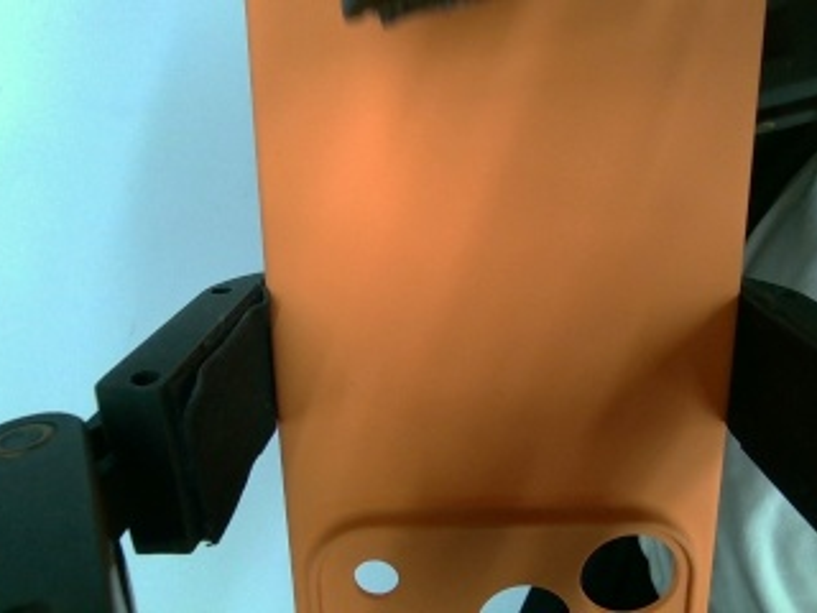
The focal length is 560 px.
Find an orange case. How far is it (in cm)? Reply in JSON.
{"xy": [504, 139], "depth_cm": 7.5}
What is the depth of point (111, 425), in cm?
6.1
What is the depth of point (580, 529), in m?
0.088
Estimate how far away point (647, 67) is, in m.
0.073
